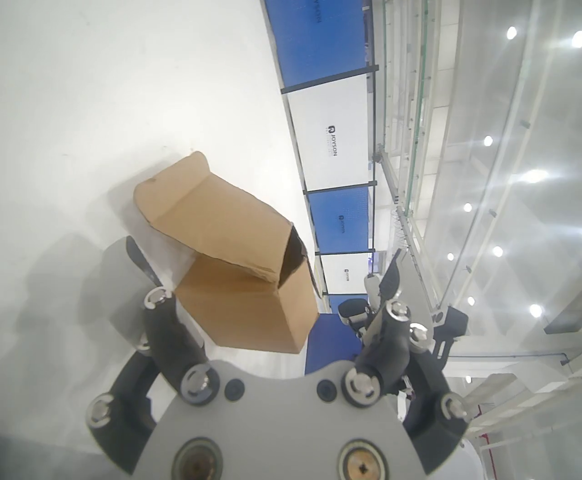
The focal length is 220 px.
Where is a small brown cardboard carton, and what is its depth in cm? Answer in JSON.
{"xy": [247, 289], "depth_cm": 14.4}
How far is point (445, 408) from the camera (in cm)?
6.2
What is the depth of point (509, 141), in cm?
327.7
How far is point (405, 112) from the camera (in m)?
4.670
